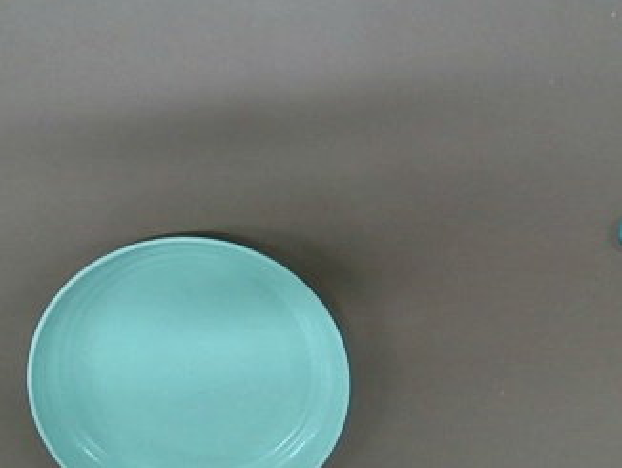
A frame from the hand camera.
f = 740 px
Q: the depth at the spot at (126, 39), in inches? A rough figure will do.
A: 16 in
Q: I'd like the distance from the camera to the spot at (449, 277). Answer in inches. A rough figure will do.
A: 18 in
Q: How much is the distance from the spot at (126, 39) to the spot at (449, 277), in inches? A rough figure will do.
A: 10 in
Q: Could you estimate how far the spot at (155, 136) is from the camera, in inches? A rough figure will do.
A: 17 in
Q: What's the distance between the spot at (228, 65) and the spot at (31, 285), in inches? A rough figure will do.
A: 7 in
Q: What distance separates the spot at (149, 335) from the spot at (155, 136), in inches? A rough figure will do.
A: 5 in
